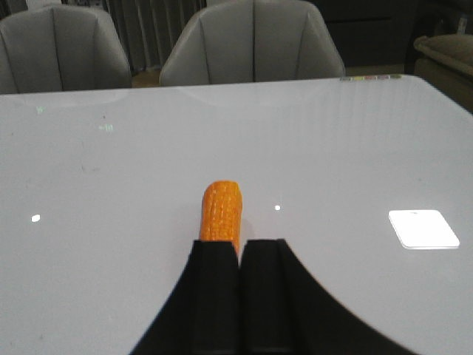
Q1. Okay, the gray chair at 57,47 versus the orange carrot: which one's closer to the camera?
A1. The orange carrot.

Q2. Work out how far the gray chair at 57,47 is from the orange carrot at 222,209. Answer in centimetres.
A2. Around 104cm.

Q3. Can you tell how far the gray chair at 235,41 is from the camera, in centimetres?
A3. Around 100cm.

